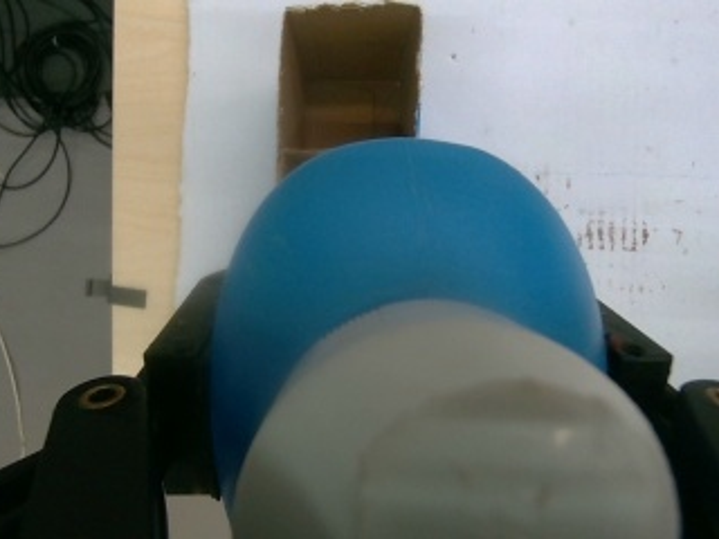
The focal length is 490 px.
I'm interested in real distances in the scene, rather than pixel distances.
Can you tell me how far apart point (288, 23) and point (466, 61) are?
21.8cm

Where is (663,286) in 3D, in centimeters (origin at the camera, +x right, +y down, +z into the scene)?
(31.3, 1.7, 51.7)

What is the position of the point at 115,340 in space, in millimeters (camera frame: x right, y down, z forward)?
(-289, 84, 562)

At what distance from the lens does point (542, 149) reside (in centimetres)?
50.6

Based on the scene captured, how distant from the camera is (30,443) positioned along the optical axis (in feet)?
4.303

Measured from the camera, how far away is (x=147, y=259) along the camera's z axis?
55.2 centimetres

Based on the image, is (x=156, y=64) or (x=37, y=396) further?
(x=37, y=396)

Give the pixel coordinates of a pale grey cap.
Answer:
[454, 439]

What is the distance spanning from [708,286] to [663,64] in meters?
0.230

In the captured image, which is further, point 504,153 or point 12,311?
point 12,311

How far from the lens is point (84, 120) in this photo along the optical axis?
1.229 metres

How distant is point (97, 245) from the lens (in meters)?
1.267

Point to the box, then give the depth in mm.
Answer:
(351, 68), 462 mm

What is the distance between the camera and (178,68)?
52.3 cm

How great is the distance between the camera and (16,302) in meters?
1.277

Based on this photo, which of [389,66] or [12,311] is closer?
[389,66]

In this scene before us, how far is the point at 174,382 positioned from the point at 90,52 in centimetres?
142.5

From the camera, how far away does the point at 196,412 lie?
0.086m

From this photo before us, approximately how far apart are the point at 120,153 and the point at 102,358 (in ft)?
3.082
